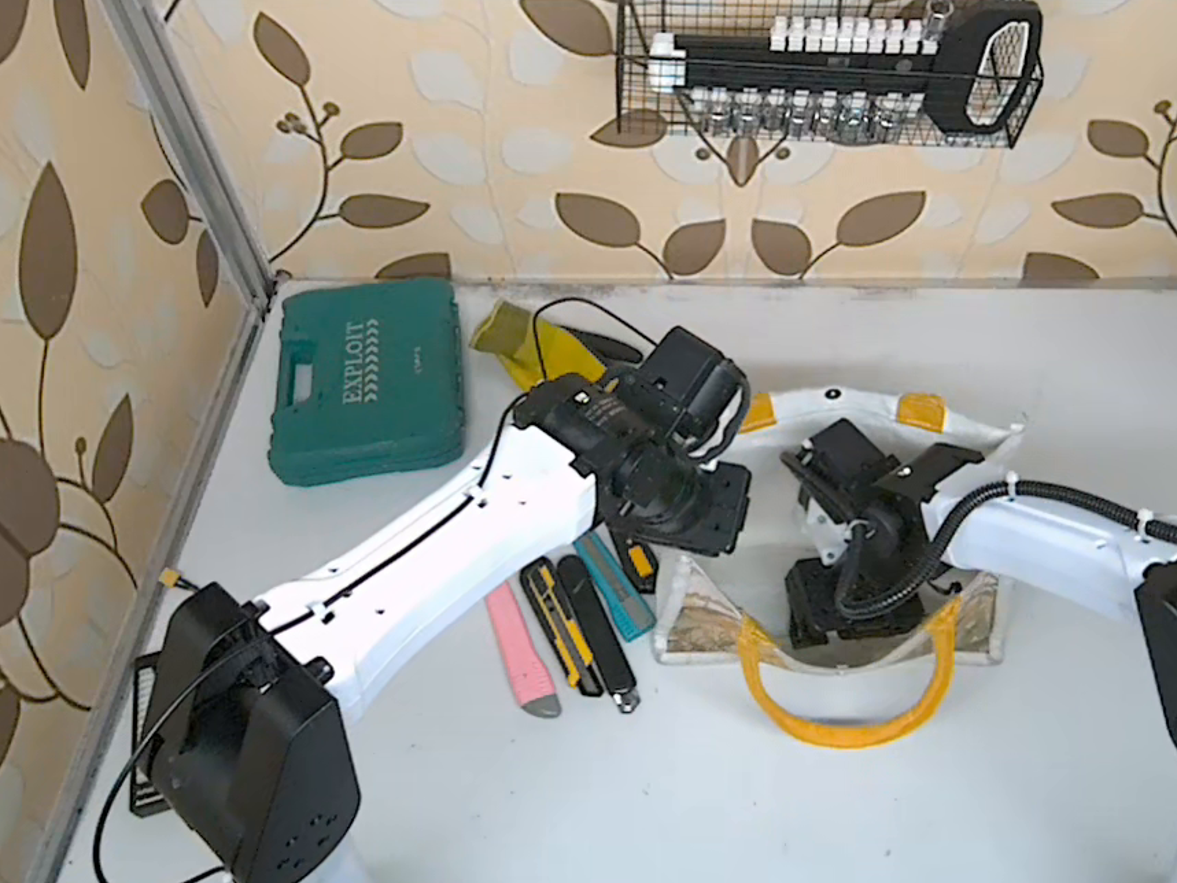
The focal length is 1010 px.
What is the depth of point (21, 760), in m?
0.832
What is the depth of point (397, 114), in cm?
108.4
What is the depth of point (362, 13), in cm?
99.0
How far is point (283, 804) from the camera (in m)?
0.432
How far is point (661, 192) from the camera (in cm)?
115.5
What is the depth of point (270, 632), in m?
0.456
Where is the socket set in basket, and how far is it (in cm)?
(963, 66), 84.5 cm
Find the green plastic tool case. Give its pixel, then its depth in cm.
(366, 375), 108.1 cm
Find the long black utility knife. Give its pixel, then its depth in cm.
(616, 676), 90.6 cm
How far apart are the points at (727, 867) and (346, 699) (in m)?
0.492
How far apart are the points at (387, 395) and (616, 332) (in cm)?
27.1
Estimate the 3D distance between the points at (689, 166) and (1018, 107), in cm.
38.2
